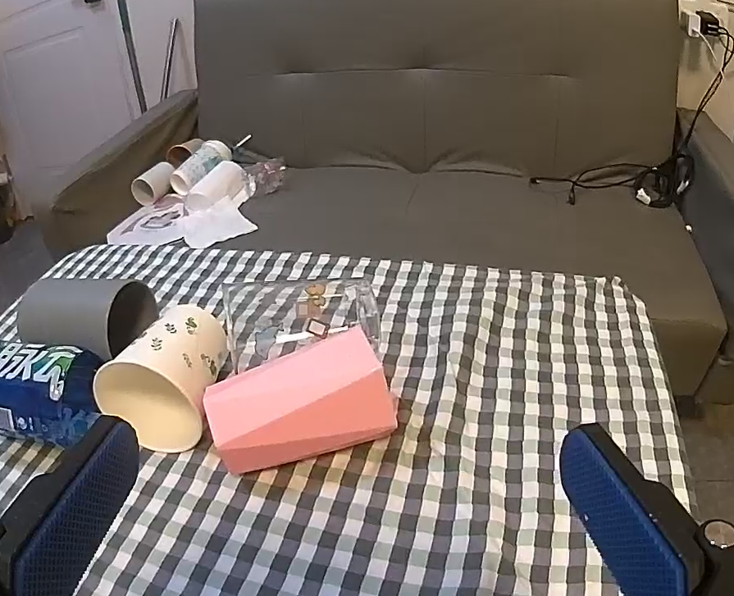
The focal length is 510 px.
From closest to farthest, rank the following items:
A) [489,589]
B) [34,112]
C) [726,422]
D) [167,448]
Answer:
[489,589], [167,448], [726,422], [34,112]

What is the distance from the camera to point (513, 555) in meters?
0.228

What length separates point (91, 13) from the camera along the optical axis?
48.99 inches

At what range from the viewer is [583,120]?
0.973 meters

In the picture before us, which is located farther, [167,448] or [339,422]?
[167,448]

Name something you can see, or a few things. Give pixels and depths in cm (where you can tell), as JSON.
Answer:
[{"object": "blue-labelled water bottle", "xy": [28, 380]}, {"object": "pink faceted cup", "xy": [304, 402], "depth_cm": 26.0}, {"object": "clear cup", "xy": [304, 311]}, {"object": "grey cup", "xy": [82, 311], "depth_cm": 31.0}]

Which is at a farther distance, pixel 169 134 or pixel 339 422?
pixel 169 134

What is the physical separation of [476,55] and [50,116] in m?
1.515

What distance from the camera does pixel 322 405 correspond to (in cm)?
26.1

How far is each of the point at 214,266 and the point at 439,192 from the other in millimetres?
644

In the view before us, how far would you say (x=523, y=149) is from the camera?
1036mm

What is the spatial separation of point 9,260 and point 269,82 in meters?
1.315

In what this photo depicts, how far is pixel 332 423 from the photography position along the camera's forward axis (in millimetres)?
263

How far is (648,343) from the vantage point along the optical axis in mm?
342

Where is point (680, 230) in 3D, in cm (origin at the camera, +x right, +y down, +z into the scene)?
(61.6, -12.5, 85.1)

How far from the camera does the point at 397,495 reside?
0.873ft

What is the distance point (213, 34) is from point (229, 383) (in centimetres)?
115.0

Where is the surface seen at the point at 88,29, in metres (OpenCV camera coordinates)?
(-0.897, -0.861, 1.282)
